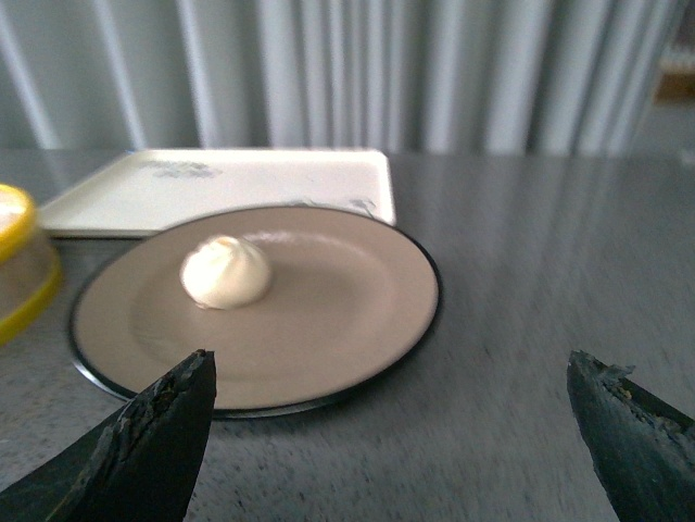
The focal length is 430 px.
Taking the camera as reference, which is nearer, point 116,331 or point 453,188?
point 116,331

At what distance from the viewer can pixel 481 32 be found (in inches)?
24.07

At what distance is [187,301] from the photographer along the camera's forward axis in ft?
0.953

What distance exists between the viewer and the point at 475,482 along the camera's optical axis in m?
0.208

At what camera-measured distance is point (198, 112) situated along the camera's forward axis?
688 mm

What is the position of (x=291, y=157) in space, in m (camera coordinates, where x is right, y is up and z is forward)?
(-0.081, 0.157, 0.621)

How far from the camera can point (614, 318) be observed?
321 millimetres

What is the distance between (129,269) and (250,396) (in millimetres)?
148

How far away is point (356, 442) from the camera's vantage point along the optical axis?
228 mm

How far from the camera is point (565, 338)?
300mm

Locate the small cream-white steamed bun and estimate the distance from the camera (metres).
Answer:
(225, 272), 0.274 metres

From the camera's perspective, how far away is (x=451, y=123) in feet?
2.181

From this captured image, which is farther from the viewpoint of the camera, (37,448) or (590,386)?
(37,448)

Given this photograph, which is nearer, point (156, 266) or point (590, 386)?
point (590, 386)

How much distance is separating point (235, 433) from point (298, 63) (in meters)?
0.545

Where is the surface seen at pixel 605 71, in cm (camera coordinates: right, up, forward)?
(36.7, 27.8, 61.1)

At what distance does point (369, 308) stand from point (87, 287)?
6.88 inches

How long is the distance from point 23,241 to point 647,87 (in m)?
0.772
